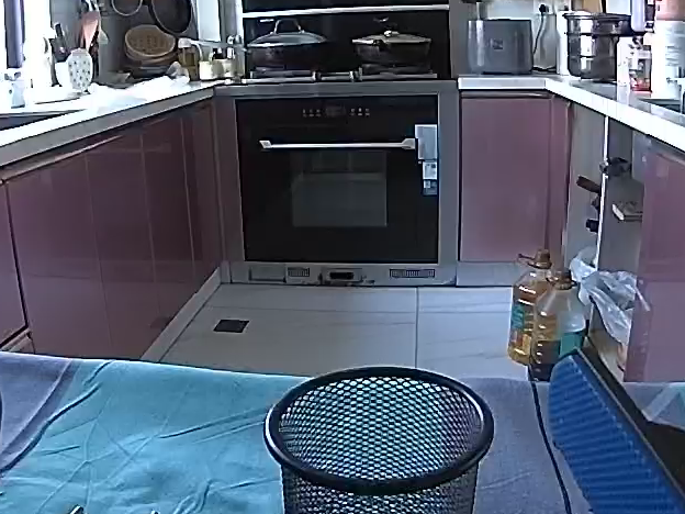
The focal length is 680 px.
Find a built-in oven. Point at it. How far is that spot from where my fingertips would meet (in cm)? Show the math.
Where the fingertips would meet: at (276, 360), depth: about 12.9 cm
Built-in oven: at (348, 190), depth: about 250.5 cm
Ahead = object depth - fingertip depth = 250.5 - 12.9 = 237.6 cm
Right of the fingertips: about 28.8 cm
Down from the fingertips: about 2.2 cm
Total distance = sqrt(ahead^2 + right^2 + down^2) = sqrt(237.6^2 + 28.8^2 + 2.2^2) = 239.3 cm
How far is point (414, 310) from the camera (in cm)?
230.8
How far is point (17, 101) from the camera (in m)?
2.064
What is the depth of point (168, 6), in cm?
295.6
